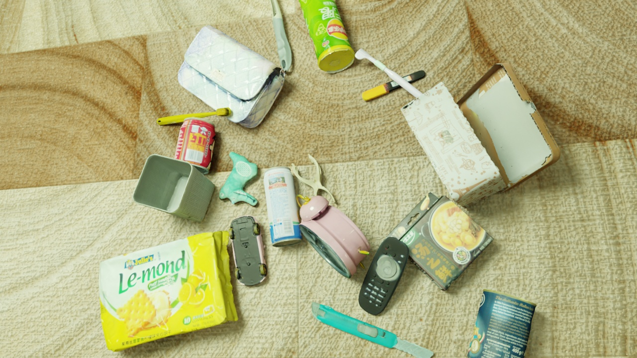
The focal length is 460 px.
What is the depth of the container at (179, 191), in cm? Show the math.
Edges: (139, 176), (211, 200)
Real size ≈ 13.4 cm
Size in the image = √((211 − 139)² + (200 − 176)²) = 76 px
Distance from the camera = focal length × real size ÷ size in the image = 460 × 13.4 ÷ 76 = 81.1 cm
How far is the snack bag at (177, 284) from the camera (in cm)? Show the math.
Edges: (100, 307), (230, 273)
Real size ≈ 23.3 cm
Size in the image = √((230 − 100)² + (307 − 273)²) = 134 px
Distance from the camera = focal length × real size ÷ size in the image = 460 × 23.3 ÷ 134 = 80.0 cm
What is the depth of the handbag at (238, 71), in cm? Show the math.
Edges: (187, 49), (273, 104)
Real size ≈ 19.5 cm
Size in the image = √((273 − 187)² + (104 − 49)²) = 102 px
Distance from the camera = focal length × real size ÷ size in the image = 460 × 19.5 ÷ 102 = 87.9 cm
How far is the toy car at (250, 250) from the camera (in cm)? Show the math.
Edges: (242, 216), (254, 285)
Real size ≈ 12.4 cm
Size in the image = √((254 − 242)² + (285 − 216)²) = 70 px
Distance from the camera = focal length × real size ÷ size in the image = 460 × 12.4 ÷ 70 = 81.5 cm
